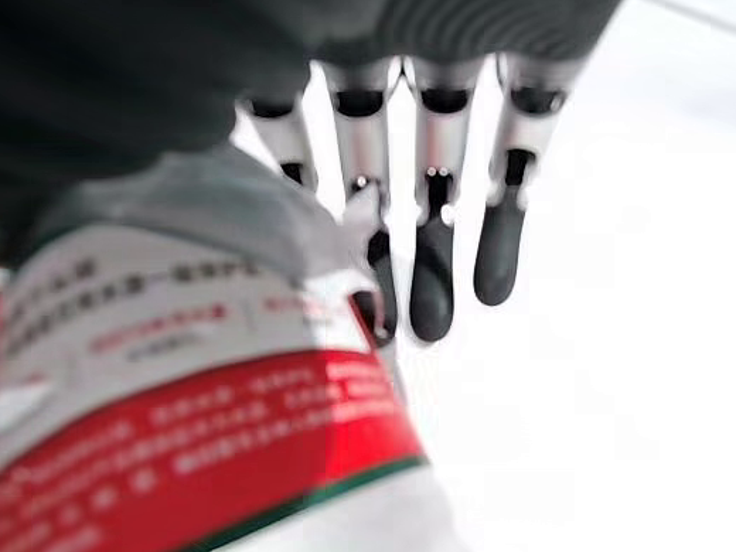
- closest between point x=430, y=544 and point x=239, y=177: point x=430, y=544
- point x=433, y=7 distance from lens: 0.068 m
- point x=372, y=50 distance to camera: 0.081 m
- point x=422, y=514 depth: 0.075 m
